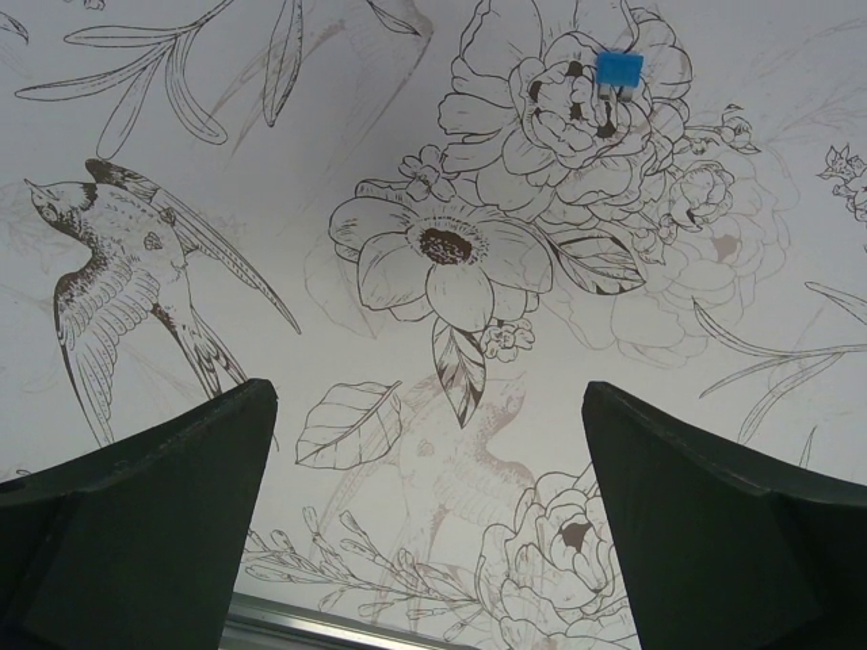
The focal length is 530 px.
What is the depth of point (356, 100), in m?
0.220
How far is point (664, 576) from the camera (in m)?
0.098
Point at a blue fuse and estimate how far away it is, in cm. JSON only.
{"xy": [618, 68], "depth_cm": 22.3}
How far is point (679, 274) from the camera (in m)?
0.242
